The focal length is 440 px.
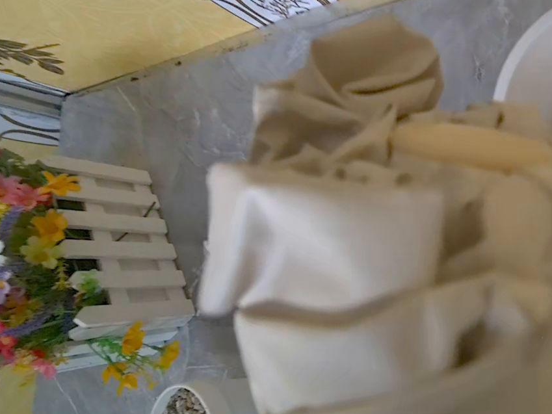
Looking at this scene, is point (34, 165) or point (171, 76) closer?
point (34, 165)

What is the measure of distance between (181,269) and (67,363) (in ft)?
0.43

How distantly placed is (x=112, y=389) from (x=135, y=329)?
19.7 cm

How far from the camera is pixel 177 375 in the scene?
22.00 inches

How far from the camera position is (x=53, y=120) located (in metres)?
0.83

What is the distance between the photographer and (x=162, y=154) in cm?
62.1

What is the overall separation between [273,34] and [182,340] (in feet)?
1.12

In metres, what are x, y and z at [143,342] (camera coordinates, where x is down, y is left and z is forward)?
(0.128, 0.124, 0.504)

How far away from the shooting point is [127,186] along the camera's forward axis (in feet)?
1.98

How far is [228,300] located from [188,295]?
0.50 m

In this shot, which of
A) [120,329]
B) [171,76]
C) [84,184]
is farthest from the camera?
[171,76]

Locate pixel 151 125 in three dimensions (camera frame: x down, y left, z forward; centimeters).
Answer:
(-9.9, 14.9, 63.8)

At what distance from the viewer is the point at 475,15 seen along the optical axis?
336mm

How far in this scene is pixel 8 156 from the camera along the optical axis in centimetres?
51.3

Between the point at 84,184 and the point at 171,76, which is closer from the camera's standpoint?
the point at 84,184

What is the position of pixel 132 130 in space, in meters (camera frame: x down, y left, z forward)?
(-0.096, 0.177, 0.666)

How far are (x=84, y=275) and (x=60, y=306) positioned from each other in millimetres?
34

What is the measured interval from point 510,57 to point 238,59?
0.40 m

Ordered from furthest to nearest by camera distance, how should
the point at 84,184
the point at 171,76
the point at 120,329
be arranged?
the point at 171,76, the point at 84,184, the point at 120,329

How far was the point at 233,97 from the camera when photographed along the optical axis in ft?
1.76

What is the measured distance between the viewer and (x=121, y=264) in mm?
535

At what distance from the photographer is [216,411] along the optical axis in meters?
0.39
